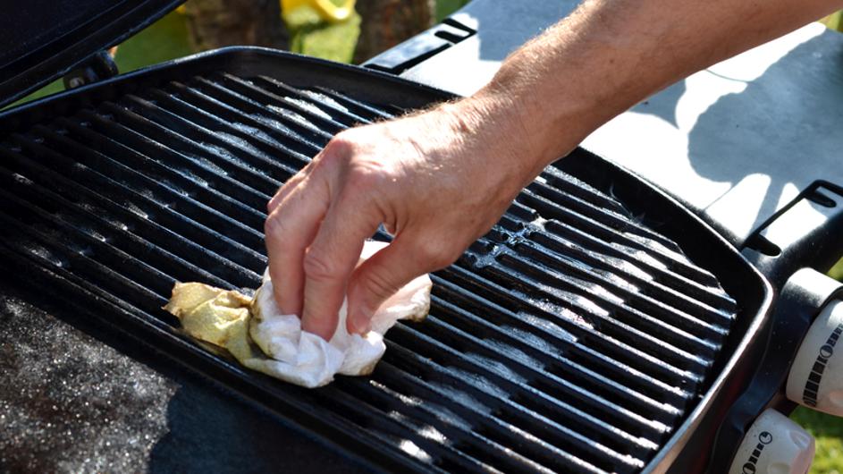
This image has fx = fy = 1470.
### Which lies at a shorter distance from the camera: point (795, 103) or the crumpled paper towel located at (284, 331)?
The crumpled paper towel located at (284, 331) is closest.

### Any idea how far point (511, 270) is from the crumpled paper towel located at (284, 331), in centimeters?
About 18.6 centimeters, straight-line.

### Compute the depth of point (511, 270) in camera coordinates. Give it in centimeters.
Close to 101.0 centimeters.

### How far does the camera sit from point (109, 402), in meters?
Somewhere near 0.882 meters.

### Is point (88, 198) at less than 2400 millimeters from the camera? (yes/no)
yes

